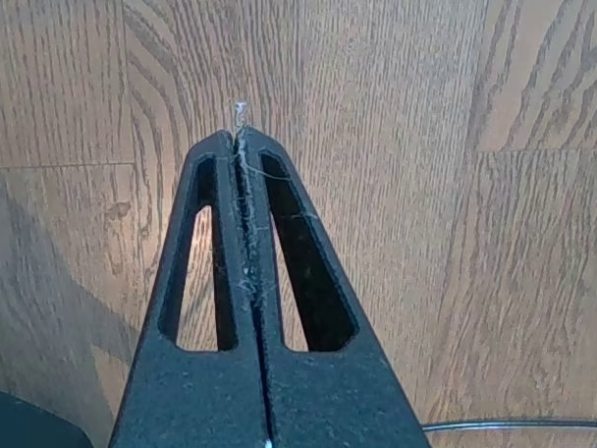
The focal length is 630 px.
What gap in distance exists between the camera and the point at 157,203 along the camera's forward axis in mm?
482

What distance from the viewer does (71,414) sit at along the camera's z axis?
56.9cm

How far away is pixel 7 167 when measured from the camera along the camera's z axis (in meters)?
0.450

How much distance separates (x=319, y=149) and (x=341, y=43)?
0.079m

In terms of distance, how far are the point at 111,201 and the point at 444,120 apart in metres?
0.255

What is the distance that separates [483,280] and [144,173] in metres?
0.288

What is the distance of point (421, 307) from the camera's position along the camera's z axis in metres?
0.557

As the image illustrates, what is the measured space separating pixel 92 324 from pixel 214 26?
271mm

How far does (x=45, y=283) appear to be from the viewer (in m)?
0.502

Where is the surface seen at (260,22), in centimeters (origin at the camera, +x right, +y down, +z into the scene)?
(-2.6, -13.9, 42.9)

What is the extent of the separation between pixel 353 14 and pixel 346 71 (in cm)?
4.0

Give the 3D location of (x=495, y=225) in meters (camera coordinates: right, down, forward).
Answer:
(0.150, 0.000, 0.530)

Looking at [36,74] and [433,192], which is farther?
[433,192]

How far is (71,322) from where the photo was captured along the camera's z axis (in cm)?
52.3

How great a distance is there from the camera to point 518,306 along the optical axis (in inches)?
22.45

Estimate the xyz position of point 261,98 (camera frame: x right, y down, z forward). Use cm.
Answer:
(-2.7, -9.0, 45.4)

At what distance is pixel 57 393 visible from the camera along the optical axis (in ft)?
1.826

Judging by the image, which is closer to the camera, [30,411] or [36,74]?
[36,74]

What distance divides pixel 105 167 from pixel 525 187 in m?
0.320

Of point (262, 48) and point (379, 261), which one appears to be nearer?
point (262, 48)

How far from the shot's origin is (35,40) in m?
0.411
